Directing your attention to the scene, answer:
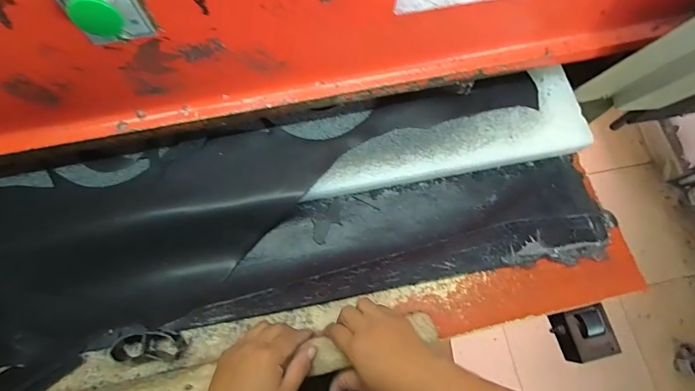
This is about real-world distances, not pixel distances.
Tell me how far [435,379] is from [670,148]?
1.833m

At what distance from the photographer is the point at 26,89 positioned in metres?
0.409

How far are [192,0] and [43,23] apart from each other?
13.4 centimetres

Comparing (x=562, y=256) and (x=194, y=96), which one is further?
(x=562, y=256)

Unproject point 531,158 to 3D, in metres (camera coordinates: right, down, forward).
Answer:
(0.275, -0.056, 0.569)

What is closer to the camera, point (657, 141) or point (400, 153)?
point (400, 153)

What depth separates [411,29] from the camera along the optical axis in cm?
49.0

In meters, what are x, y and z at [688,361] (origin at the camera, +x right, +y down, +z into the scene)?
(1.270, 0.618, 1.421)

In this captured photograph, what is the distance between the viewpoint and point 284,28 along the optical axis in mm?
412

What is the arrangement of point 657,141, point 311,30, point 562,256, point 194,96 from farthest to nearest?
point 657,141 > point 562,256 > point 194,96 > point 311,30

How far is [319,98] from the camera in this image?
511 millimetres

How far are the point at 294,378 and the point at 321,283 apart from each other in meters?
0.125

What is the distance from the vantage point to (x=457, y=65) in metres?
0.524

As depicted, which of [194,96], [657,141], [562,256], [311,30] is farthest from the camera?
[657,141]

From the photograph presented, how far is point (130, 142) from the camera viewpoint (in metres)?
0.497

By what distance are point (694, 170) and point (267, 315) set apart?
1.902 meters

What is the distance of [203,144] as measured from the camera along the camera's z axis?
0.537m

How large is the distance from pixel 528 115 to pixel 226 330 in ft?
1.718

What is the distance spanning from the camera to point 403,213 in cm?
55.6

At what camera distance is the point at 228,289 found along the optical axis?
51.6 centimetres

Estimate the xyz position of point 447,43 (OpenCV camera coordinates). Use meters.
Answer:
(0.142, -0.215, 0.539)

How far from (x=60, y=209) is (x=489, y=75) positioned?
61.5 centimetres
